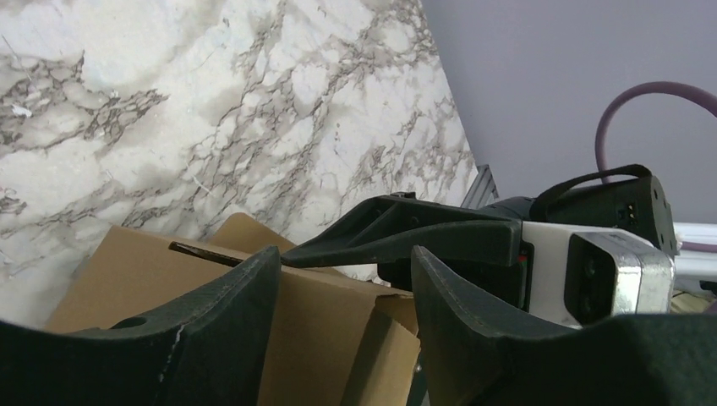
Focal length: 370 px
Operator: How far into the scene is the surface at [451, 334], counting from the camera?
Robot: 3.3 in
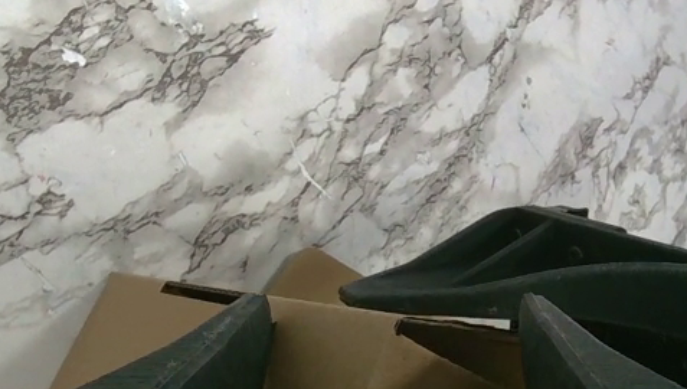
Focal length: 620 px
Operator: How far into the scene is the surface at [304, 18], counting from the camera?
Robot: 12.9 in
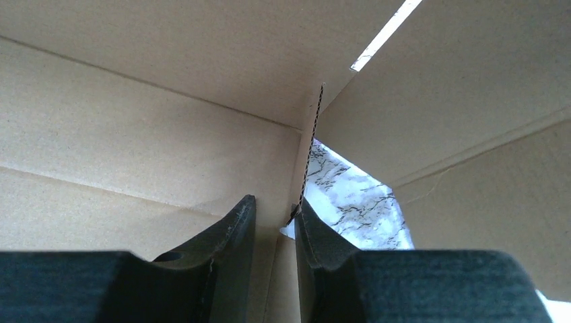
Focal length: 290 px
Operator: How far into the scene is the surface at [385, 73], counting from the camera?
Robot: 4.4 in
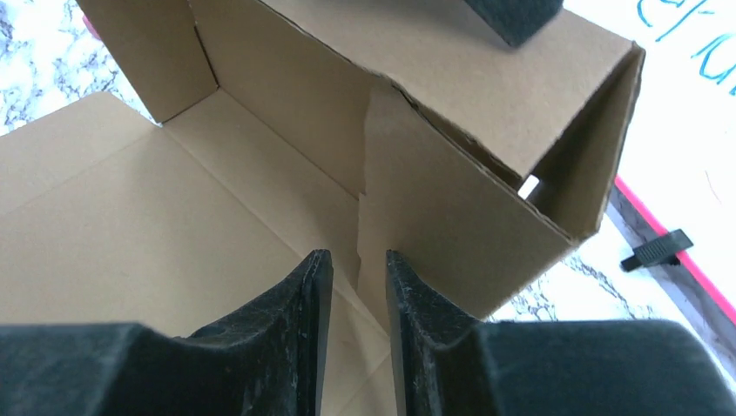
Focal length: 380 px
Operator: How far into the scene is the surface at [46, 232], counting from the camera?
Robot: 9.9 in
